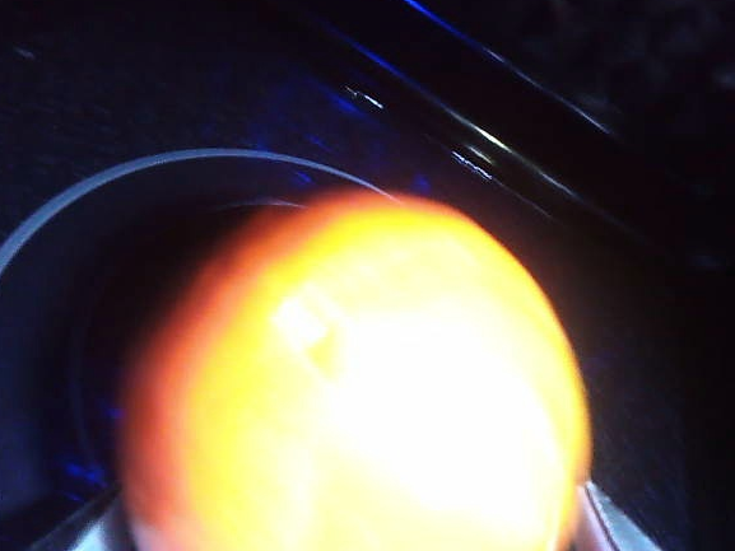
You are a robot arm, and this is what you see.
[request] Along the gripper frame's vertical axis, how far is the orange seen at <356, 398> from where the gripper points (centimetres)? Just the number. Positive means up.
[reply] 2.1
